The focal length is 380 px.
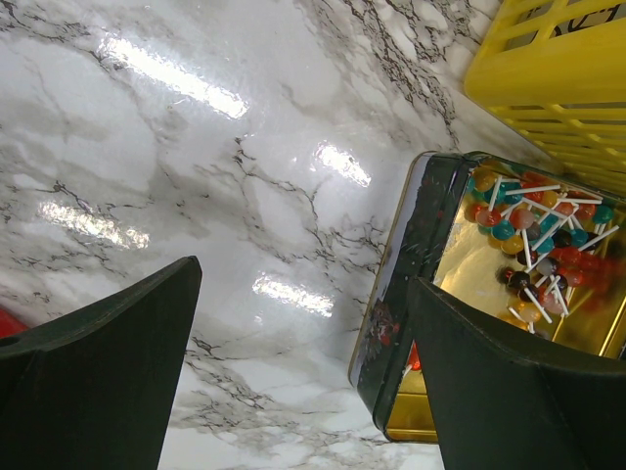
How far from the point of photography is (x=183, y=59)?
7.49 inches

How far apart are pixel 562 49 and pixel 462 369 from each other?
0.141 metres

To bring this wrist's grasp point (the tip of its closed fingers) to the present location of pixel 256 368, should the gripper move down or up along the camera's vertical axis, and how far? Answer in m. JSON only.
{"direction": "down", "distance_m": 0.064}

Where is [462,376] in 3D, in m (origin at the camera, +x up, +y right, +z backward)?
(-0.035, 0.038, -0.099)

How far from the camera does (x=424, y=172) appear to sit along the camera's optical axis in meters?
0.225

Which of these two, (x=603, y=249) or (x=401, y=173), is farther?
(x=603, y=249)

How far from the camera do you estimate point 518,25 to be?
7.58 inches

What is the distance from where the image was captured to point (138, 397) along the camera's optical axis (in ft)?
0.330

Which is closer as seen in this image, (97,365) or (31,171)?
(97,365)

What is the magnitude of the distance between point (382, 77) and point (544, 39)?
81 mm

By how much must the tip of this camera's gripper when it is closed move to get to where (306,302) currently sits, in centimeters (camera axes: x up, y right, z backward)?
(-2.1, 0.1, -9.4)

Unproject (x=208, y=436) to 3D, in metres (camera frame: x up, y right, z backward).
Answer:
(-0.128, -0.070, -0.248)

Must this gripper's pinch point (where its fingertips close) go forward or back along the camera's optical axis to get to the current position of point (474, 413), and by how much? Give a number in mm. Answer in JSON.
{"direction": "back", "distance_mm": 58}

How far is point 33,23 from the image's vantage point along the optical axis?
0.171 metres

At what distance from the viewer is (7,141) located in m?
0.179

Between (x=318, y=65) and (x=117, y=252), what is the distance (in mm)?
149

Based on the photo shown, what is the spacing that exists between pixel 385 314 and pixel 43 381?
0.633 ft

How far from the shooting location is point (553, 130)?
209mm

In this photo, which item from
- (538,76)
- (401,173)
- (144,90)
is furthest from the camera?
(401,173)

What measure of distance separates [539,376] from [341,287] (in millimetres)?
183

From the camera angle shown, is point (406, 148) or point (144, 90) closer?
point (144, 90)

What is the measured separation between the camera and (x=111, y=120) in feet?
0.618

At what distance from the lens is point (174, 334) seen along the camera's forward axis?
0.128 m

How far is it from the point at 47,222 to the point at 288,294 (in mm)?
134

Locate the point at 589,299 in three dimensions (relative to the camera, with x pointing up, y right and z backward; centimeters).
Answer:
(-4.6, 21.4, -29.6)

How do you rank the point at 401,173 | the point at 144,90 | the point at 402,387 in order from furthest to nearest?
the point at 402,387, the point at 401,173, the point at 144,90

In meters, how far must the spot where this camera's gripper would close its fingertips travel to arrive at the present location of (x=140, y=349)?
0.063
